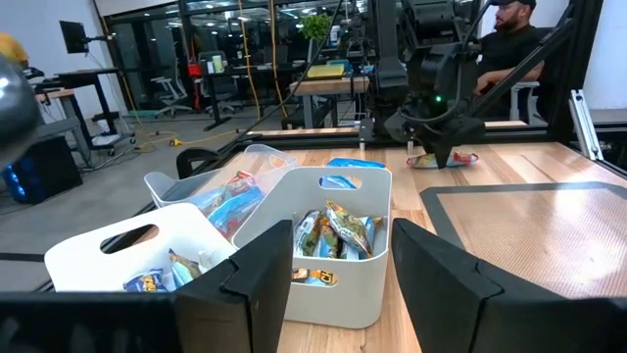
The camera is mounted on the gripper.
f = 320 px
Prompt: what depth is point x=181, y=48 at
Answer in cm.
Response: 412.8 cm.

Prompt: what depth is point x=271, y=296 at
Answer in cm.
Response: 7.6 cm.

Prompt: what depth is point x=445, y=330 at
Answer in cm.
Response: 7.2 cm.

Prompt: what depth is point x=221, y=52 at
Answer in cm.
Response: 380.1 cm.

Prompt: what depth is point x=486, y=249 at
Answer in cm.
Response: 36.5 cm.

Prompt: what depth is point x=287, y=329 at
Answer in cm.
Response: 28.1 cm.

